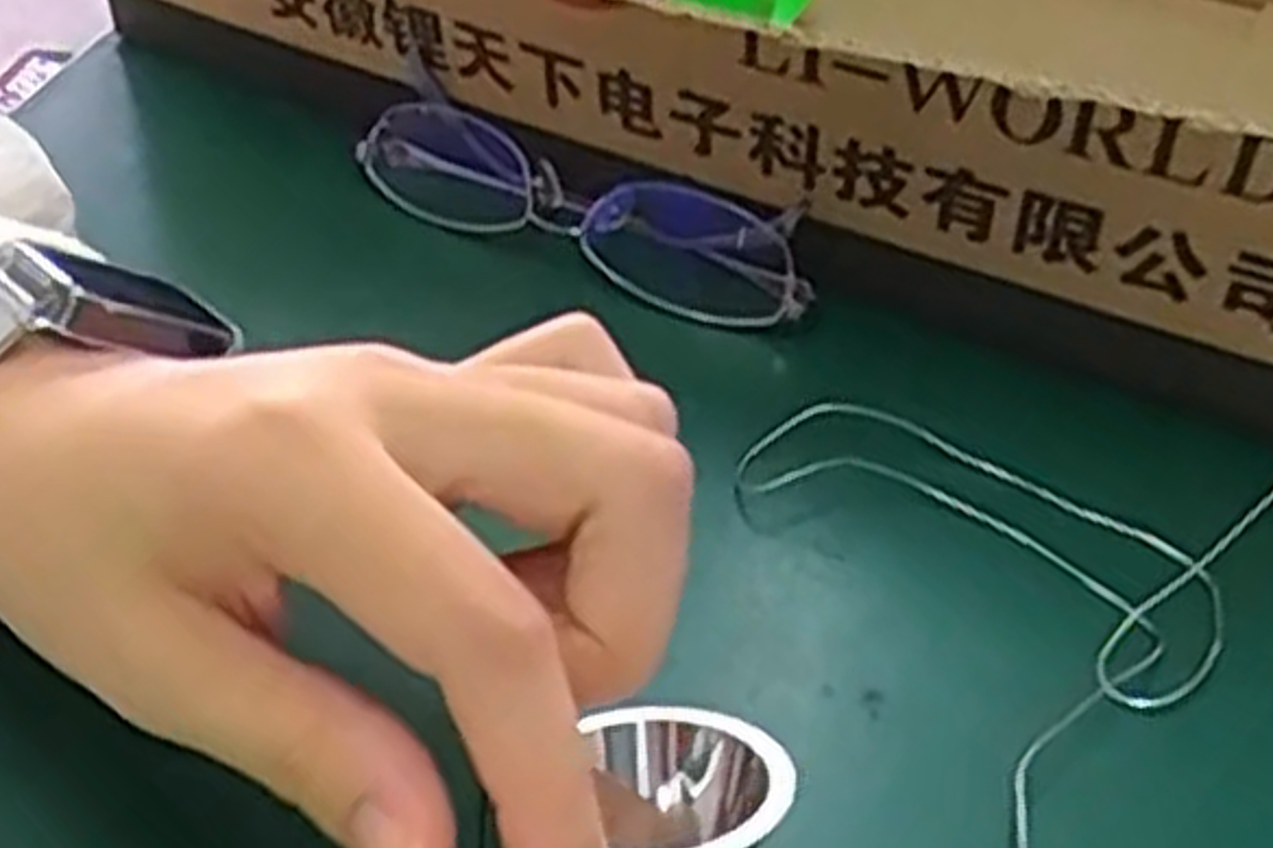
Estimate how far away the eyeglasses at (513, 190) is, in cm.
37.8
